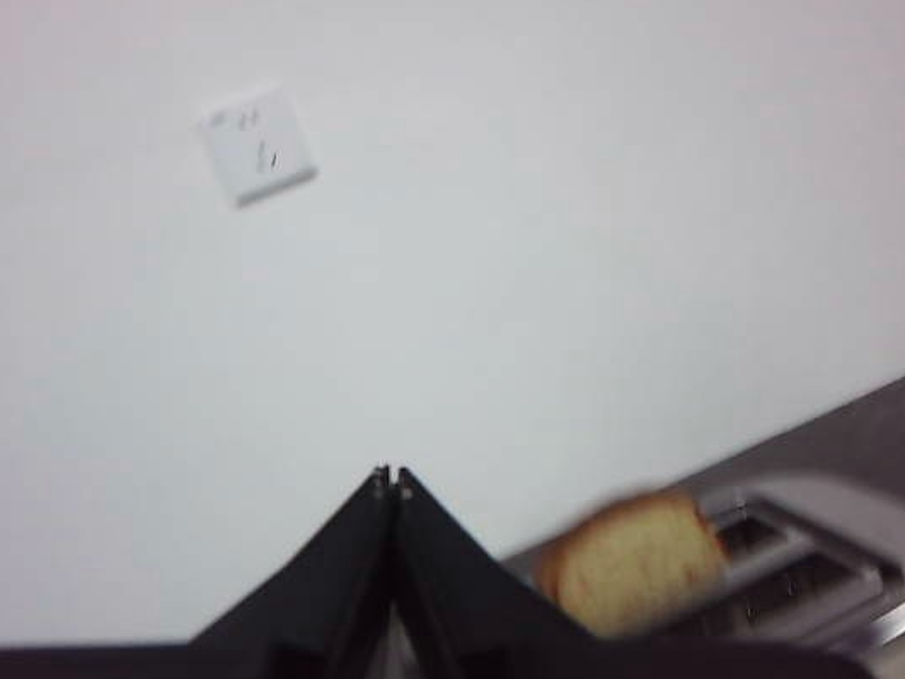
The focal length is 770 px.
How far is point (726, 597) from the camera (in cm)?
39.0
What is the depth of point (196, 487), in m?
0.748
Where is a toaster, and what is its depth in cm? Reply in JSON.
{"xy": [830, 550], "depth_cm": 39.0}
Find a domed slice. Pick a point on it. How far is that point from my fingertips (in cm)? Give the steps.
Where the fingertips would meet: pixel (390, 493), depth ≈ 13.3 cm
Domed slice: pixel (633, 563), depth ≈ 41.9 cm
Ahead = object depth - fingertip depth = 41.9 - 13.3 = 28.6 cm
Right of the fingertips ≈ 13.0 cm
Down from the fingertips ≈ 9.5 cm
Total distance = √(ahead² + right² + down²) = √(28.6² + 13.0² + 9.5²) = 32.8 cm
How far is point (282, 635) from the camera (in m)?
0.080
